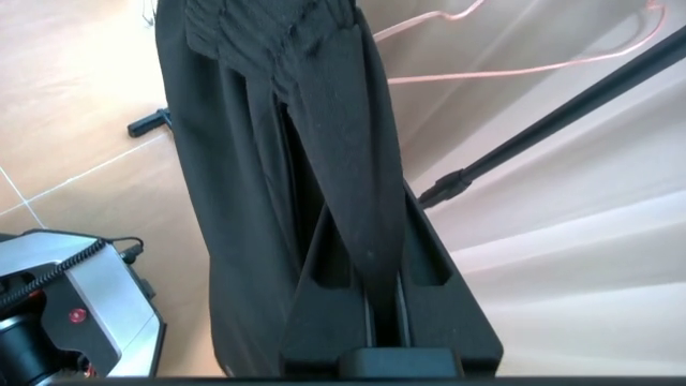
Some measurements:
<question>what depth is the point at x=167, y=267 at
In mm, please.</question>
<answer>around 1061 millimetres</answer>
<question>What's the distance from my viewpoint to the point at x=192, y=308 in mm?</question>
<answer>around 1049 millimetres</answer>
<question>Give me the range from the camera to the point at x=474, y=253. In mm, please.</question>
<answer>around 897 millimetres</answer>
<question>Taking depth into account, what's the distance between the point at x=596, y=130 and the point at x=535, y=80 in mm?</question>
<answer>around 130 millimetres</answer>
